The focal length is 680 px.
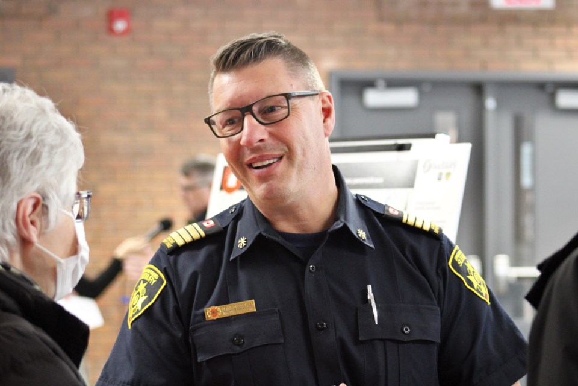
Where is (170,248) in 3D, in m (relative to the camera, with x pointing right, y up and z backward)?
(-0.31, -0.14, -1.78)

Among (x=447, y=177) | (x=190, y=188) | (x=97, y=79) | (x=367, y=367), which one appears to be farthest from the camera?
(x=97, y=79)

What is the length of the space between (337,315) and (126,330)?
0.53 metres

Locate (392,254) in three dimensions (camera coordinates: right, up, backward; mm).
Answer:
(270, -162, -1793)

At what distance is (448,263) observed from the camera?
181 centimetres

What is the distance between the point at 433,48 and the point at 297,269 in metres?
4.07

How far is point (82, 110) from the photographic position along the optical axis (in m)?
5.15

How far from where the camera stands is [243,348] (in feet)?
5.45

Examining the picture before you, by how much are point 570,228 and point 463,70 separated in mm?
1536

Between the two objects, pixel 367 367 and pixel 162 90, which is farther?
pixel 162 90

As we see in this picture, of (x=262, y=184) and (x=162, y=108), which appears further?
(x=162, y=108)

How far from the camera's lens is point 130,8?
5.18 m

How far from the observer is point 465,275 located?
181 cm

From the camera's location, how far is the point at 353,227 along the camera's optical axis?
70.6 inches

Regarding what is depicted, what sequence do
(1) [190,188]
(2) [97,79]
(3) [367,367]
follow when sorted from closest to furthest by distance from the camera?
1. (3) [367,367]
2. (1) [190,188]
3. (2) [97,79]

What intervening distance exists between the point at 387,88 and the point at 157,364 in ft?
13.7

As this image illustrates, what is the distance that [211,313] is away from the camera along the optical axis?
1684 mm

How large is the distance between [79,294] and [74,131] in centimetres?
309

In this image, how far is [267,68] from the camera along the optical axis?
5.88ft

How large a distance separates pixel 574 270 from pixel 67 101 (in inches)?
184

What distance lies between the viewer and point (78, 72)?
5.14 metres

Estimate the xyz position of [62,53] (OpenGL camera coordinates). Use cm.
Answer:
(-169, 104, -513)

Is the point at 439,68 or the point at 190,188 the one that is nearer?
the point at 190,188
